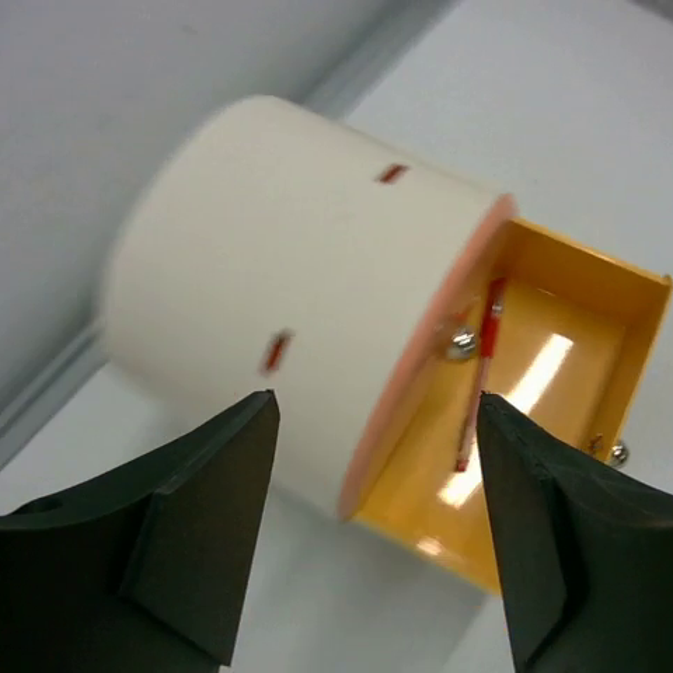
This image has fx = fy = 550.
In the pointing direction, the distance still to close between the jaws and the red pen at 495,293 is 0.212 metres.
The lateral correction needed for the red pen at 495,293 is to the right.
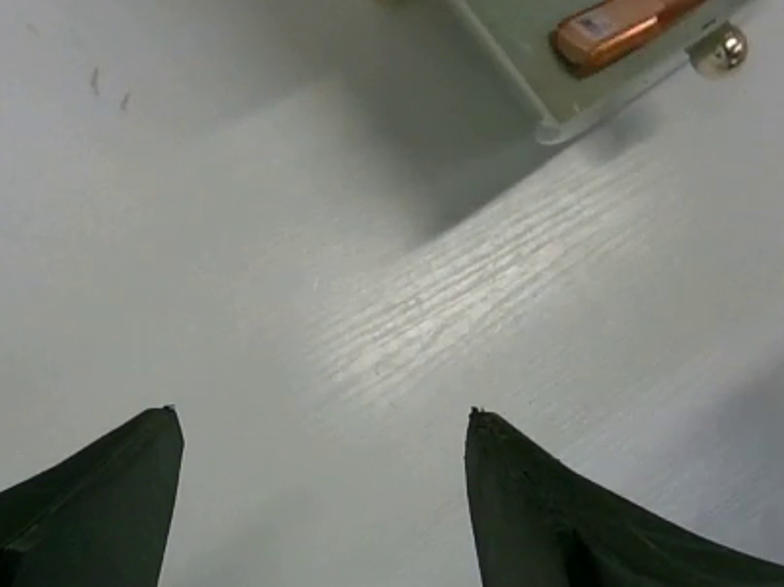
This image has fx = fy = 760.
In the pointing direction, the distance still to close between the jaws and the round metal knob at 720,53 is 0.211 metres.
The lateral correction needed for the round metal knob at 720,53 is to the right.
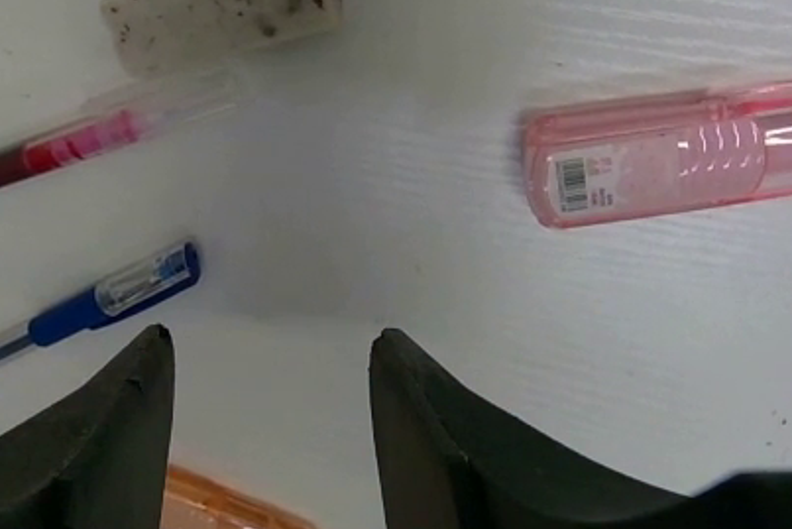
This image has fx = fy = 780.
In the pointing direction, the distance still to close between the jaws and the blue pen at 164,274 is 0.055 metres.
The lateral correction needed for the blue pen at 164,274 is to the left.
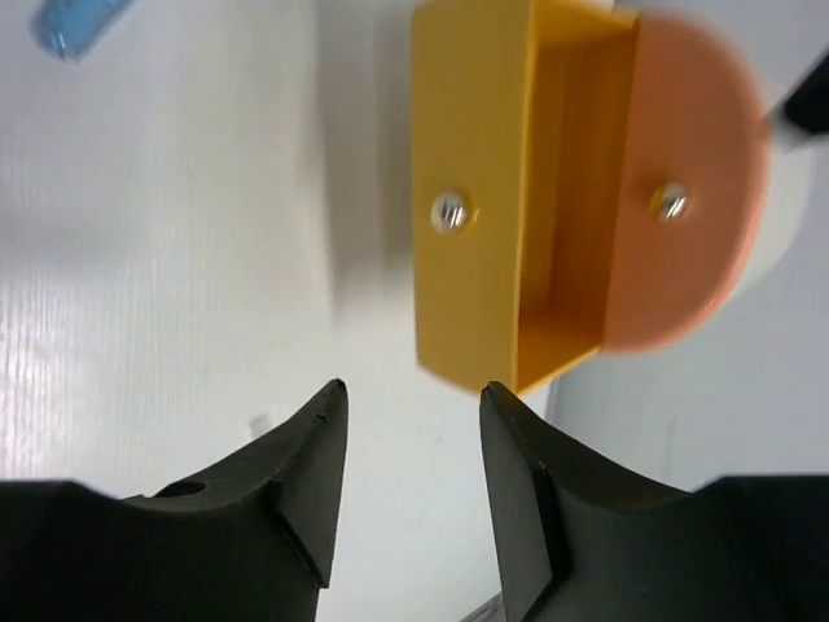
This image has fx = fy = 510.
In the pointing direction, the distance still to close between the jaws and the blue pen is 0.188 metres.
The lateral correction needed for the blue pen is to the left.
